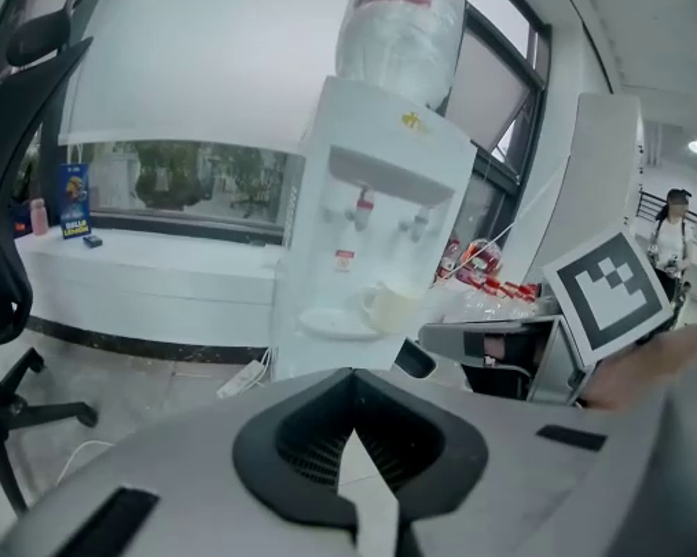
I'd like the distance from the camera to the surface at [375, 312]. (in mm) No need to be exact. Just the number.
391

For this image, determine the depth of the surface at [311, 87]. (in mm) No need to be exact. Just the number.
641

What's the depth to the surface at [200, 213] in mm? No need to be exact. Just the number.
769

If I'm looking through this camera, how far away is the surface at [542, 195] in mm? No need to be exact. Just the number.
975

